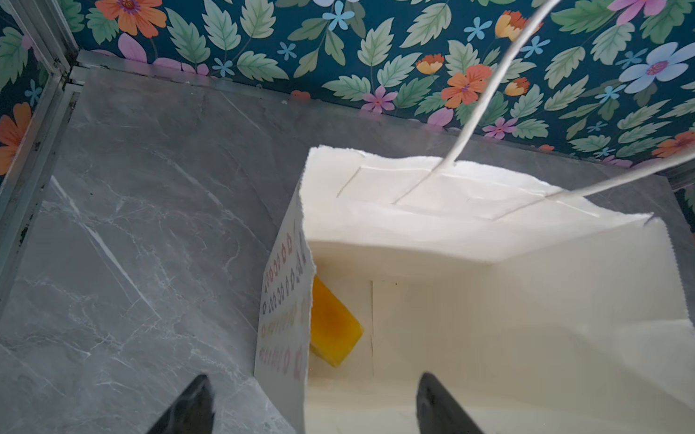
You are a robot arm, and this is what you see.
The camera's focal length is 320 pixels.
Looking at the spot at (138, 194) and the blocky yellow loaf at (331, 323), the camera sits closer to the blocky yellow loaf at (331, 323).
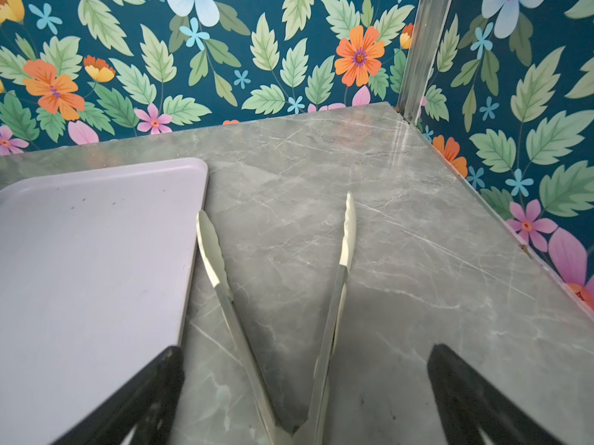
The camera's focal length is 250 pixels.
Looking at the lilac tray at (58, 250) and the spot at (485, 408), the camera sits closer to the spot at (485, 408).
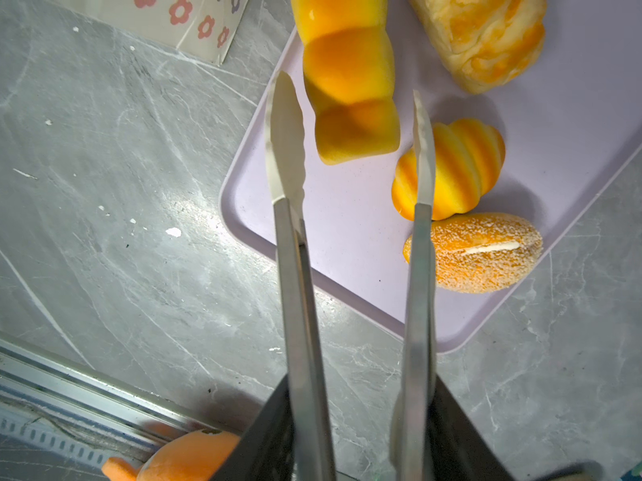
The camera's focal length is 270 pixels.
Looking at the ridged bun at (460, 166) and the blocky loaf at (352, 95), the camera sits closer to the blocky loaf.
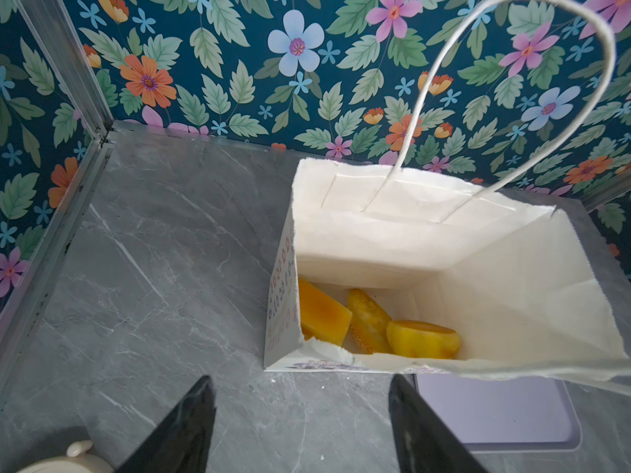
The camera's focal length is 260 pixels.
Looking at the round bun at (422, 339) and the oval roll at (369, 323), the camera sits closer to the round bun.
